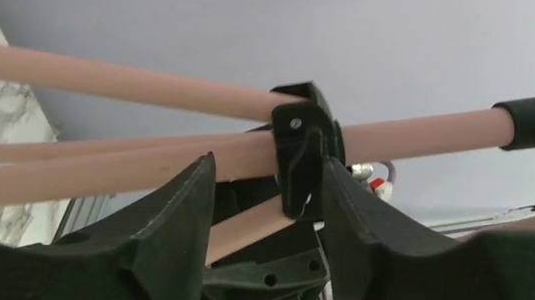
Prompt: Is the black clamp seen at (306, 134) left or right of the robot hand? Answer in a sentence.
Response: Measured against the claw, the black clamp seen at (306, 134) lies right.

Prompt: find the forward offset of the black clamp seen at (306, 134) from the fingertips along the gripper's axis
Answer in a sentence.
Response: Along where the gripper points, the separation between its tips and the black clamp seen at (306, 134) is 14 mm.

